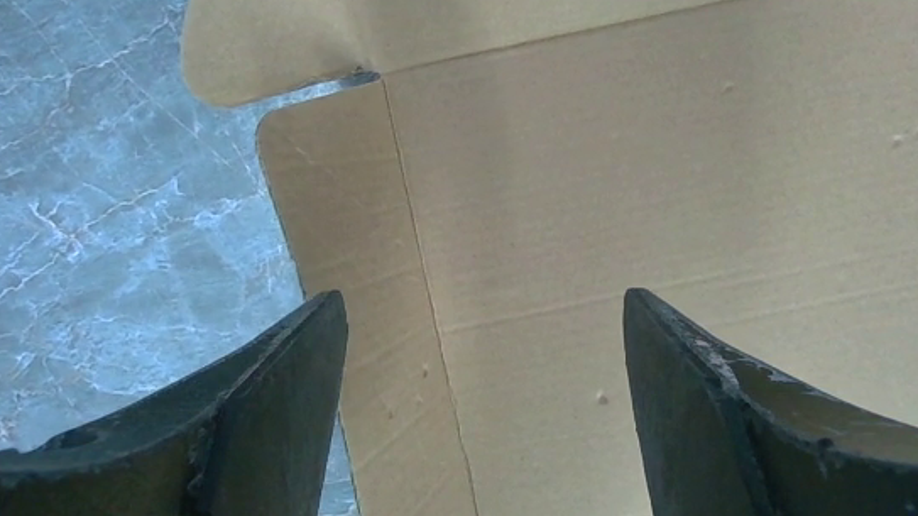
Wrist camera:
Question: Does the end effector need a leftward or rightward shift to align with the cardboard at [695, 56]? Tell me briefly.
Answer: The answer is right.

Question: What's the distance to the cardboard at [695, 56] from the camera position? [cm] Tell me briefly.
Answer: About 21.0 cm from the camera.

